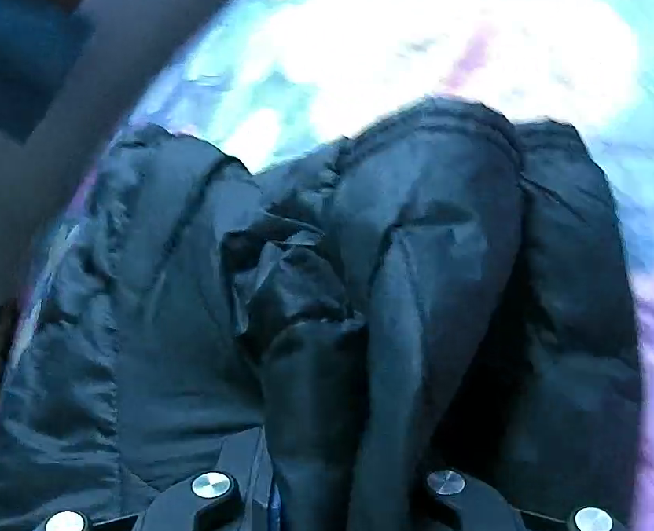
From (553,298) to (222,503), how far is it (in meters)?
0.083

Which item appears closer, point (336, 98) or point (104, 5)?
point (336, 98)

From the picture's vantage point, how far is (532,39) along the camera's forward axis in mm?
203

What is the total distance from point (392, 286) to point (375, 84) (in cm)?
22.3

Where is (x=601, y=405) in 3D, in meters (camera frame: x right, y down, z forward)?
(0.063, 0.032, 0.096)

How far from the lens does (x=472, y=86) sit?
223 millimetres

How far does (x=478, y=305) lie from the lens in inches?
3.51

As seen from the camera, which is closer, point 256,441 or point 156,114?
point 256,441

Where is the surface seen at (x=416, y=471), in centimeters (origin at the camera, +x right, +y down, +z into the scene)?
(1.5, 3.5, 7.7)

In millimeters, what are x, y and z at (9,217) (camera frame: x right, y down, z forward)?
(-898, -139, 1152)

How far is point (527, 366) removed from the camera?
10.4 centimetres

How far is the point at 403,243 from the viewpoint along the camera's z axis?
0.306ft

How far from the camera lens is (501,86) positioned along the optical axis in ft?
0.686

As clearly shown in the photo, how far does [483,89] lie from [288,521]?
0.207 m

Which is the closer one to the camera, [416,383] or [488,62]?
[416,383]

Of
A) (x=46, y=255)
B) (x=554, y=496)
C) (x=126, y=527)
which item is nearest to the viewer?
(x=126, y=527)

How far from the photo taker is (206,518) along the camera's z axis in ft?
0.232

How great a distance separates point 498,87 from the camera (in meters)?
0.210

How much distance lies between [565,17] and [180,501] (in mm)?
245

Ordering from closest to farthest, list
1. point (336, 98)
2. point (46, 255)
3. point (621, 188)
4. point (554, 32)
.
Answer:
point (621, 188)
point (554, 32)
point (336, 98)
point (46, 255)

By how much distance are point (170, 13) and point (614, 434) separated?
88.9cm

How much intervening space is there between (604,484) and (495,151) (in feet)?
0.270

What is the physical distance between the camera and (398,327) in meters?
0.087
